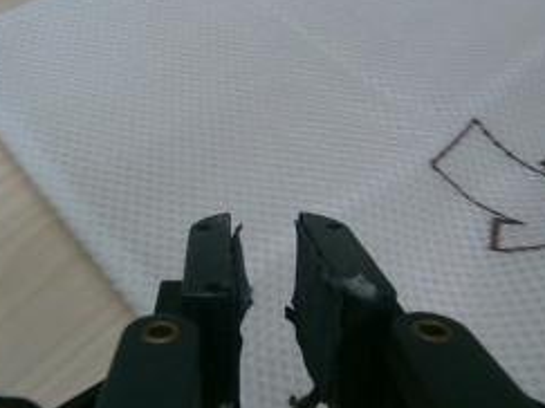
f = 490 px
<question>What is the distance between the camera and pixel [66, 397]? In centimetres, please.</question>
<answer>14.1 cm</answer>
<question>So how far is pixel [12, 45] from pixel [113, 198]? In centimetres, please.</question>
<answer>10.4 cm</answer>
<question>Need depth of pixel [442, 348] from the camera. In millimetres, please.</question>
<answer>67 mm</answer>
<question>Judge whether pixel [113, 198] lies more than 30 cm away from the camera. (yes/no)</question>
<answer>No</answer>
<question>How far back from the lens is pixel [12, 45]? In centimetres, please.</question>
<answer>22.2 cm</answer>
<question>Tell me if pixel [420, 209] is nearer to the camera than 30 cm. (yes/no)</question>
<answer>Yes</answer>
